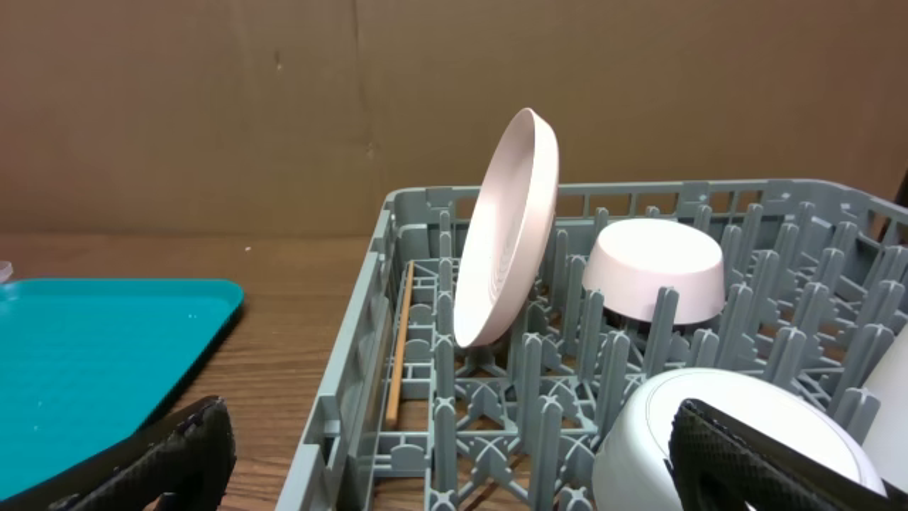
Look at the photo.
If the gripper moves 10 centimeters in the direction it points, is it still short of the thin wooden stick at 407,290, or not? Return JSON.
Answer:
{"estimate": true}
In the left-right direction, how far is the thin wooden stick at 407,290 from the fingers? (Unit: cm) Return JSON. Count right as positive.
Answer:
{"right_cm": -4.4}
